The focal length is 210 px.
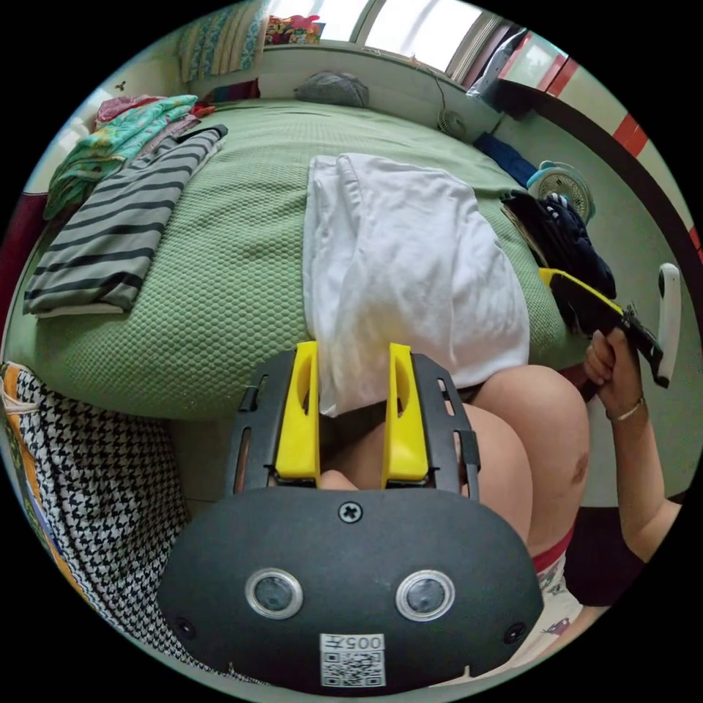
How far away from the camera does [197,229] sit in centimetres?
19.1

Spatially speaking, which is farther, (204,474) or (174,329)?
(204,474)

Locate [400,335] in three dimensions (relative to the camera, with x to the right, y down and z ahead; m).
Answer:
(0.049, -0.021, 0.220)

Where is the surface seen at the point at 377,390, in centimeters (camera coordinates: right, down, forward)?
(2.3, 3.8, 21.4)

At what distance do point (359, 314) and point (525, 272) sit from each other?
402 mm

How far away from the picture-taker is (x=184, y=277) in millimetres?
175

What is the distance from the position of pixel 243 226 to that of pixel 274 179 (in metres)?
0.103

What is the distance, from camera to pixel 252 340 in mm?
193

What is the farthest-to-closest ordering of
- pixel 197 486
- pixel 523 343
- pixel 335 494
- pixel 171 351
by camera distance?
1. pixel 197 486
2. pixel 523 343
3. pixel 171 351
4. pixel 335 494

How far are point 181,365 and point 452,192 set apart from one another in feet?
1.766

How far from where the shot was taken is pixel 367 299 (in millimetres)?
211

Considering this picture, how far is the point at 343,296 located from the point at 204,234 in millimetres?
204

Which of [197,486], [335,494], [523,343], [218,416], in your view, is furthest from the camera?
[197,486]

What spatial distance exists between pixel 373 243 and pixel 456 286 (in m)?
0.123

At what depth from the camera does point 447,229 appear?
0.285m

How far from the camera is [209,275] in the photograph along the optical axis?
0.185 metres

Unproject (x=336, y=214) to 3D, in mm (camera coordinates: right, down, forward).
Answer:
(-26, -189, 239)

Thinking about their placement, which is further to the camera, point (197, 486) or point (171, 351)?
point (197, 486)

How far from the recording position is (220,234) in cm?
19.7

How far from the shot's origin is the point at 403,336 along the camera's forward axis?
0.220 m

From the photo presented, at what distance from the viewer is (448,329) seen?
0.235 meters

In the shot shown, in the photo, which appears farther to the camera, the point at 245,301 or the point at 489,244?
the point at 489,244

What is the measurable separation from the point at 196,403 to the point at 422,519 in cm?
24.4
